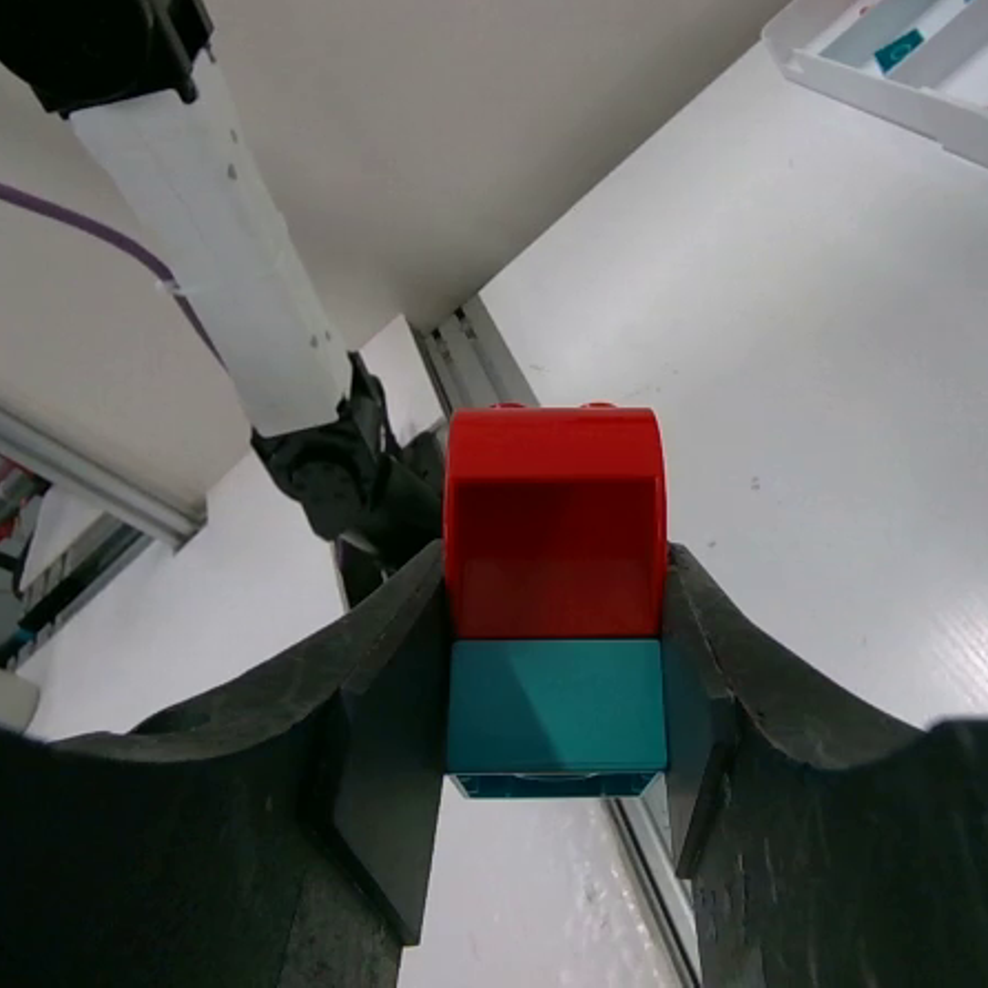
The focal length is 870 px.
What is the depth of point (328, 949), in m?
0.08
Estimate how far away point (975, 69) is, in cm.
54.5
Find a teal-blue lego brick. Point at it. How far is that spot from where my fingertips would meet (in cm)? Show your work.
Where the fingertips would meet: at (558, 562), depth ≈ 14.9 cm
Teal-blue lego brick: at (552, 716), depth ≈ 12.2 cm
Ahead = object depth - fingertip depth = 12.2 - 14.9 = -2.7 cm
Right of the fingertips ≈ 0.0 cm
Down from the fingertips ≈ 1.8 cm
Distance = √(ahead² + right² + down²) = √((-2.7)² + 0.0² + 1.8²) = 3.2 cm
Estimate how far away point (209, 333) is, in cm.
44.3
